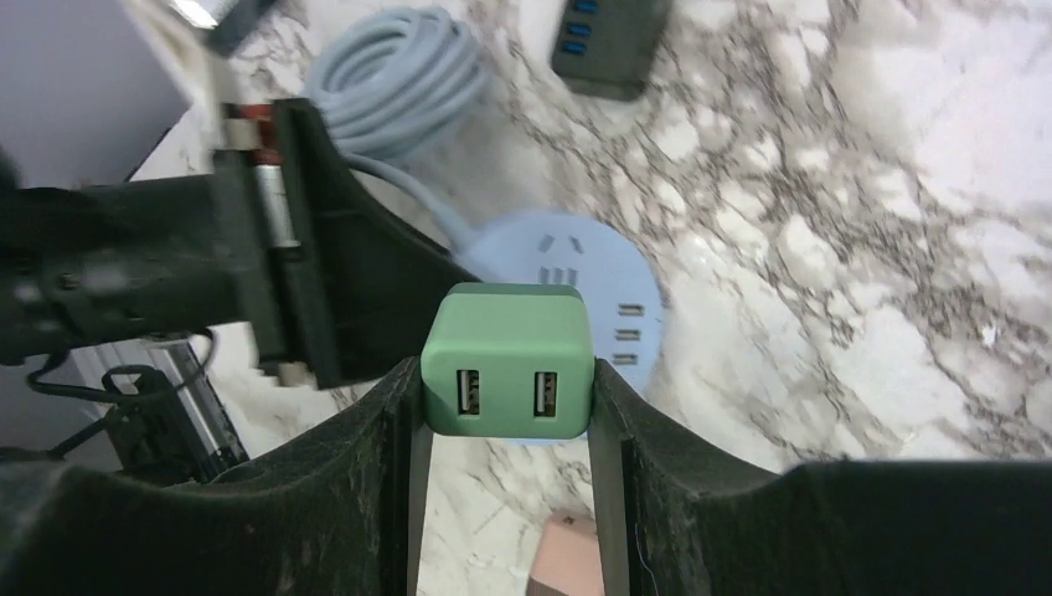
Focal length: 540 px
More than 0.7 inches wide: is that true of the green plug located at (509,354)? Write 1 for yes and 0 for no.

1

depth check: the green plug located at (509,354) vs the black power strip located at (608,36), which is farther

The black power strip, it's more distant.

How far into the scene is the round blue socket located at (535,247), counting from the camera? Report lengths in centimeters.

About 23.3 centimeters.

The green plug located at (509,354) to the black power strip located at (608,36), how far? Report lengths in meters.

roughly 0.218 meters

